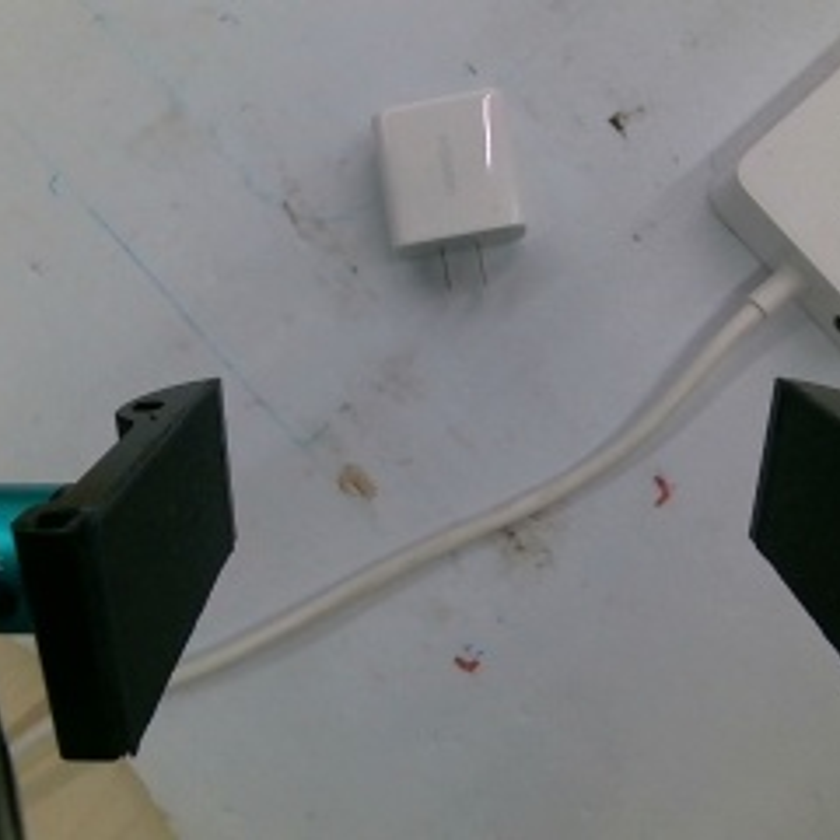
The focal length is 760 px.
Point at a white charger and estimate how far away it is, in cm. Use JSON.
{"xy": [449, 180], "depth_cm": 25.5}
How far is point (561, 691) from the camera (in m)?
0.280
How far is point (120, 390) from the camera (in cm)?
29.2
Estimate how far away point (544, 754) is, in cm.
28.1
